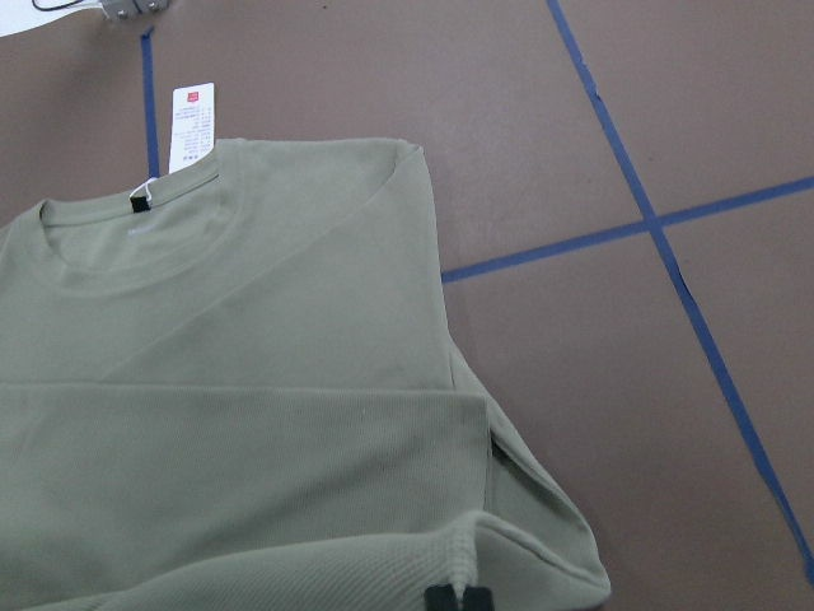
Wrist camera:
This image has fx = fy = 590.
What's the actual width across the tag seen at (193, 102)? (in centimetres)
4.0 centimetres
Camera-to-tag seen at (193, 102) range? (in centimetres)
56.0 centimetres
